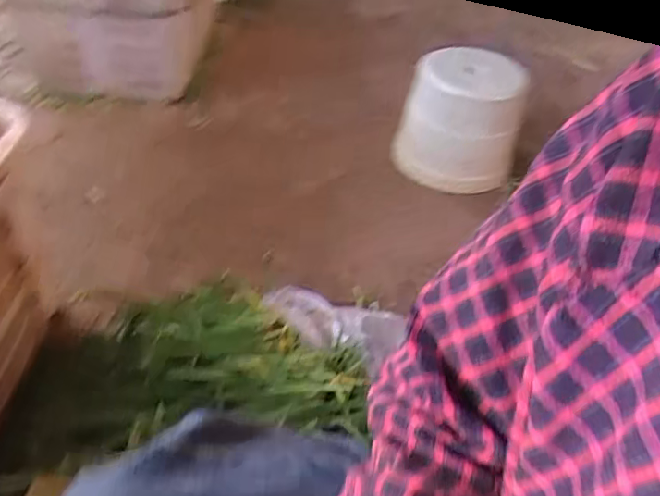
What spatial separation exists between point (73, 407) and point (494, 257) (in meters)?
0.621

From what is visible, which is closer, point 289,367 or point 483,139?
point 289,367

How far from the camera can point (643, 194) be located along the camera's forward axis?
0.201 meters

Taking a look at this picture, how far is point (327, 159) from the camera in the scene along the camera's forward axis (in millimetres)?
1196

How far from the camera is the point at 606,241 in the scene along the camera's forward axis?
8.15 inches

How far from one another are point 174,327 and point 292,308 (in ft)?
0.615

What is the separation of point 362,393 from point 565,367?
59.8cm

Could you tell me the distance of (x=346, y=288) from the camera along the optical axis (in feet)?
3.627

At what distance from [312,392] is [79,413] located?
11.83 inches

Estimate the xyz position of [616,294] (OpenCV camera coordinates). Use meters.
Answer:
(0.108, 0.018, 0.207)

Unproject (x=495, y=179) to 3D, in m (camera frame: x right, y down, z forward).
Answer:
(0.368, -0.154, 1.228)

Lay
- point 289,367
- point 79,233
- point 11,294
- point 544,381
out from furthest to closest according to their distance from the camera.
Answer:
point 79,233
point 289,367
point 11,294
point 544,381

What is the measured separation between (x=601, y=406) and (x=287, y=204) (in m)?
1.013

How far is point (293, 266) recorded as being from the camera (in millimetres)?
1044

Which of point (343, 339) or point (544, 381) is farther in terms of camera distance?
point (343, 339)

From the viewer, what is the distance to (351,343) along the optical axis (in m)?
0.848

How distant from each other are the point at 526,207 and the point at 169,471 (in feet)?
0.868

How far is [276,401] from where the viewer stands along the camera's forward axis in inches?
29.06

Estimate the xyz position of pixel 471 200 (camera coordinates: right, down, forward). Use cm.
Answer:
(31.0, -10.4, 120.3)

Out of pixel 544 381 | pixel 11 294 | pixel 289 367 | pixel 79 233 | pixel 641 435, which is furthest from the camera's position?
pixel 79 233

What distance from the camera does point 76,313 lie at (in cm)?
91.7

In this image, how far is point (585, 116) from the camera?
259 millimetres

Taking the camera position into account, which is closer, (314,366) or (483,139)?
(314,366)
